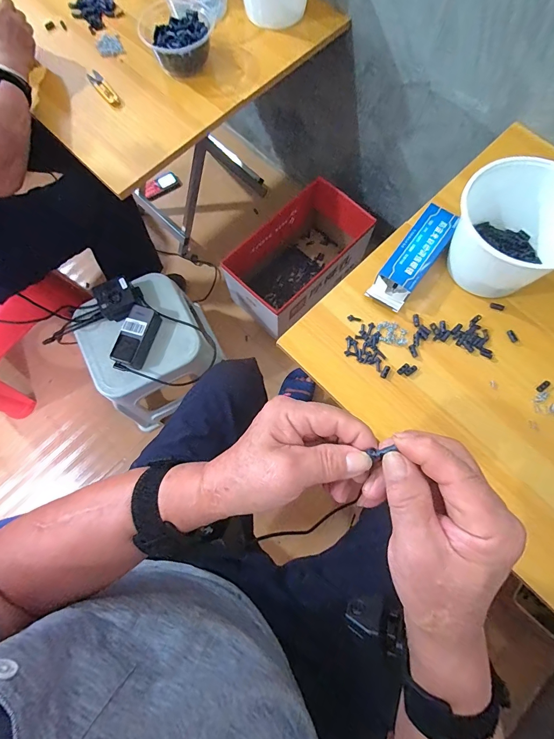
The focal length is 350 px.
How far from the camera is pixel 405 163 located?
0.835m

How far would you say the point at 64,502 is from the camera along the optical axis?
0.280 meters

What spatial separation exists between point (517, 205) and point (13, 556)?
70.5 cm

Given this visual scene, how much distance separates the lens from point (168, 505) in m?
0.252

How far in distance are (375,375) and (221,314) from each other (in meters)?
0.695

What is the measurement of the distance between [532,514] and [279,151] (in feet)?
3.948

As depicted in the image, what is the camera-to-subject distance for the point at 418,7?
0.604 m

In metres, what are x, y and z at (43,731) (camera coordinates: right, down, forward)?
(-0.113, 0.176, 0.168)

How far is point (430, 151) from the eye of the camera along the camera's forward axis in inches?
30.25

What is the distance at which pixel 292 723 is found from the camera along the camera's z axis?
282 mm

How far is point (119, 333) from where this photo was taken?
2.450ft

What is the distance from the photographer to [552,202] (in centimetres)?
44.1

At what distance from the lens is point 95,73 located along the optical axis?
696 mm

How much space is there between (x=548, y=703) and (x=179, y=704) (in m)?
0.980

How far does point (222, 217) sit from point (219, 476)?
1.119 meters

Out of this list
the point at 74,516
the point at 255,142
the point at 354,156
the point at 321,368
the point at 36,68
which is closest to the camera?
the point at 74,516

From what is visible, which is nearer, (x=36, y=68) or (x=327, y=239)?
(x=36, y=68)

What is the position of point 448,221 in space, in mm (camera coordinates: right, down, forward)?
(260, -224, 527)

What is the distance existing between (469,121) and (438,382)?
0.550 metres

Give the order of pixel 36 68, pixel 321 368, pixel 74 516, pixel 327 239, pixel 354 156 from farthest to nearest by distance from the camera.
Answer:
pixel 327 239 > pixel 354 156 > pixel 36 68 > pixel 321 368 > pixel 74 516

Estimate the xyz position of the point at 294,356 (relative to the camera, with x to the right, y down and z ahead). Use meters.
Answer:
(0.026, -0.019, 0.513)
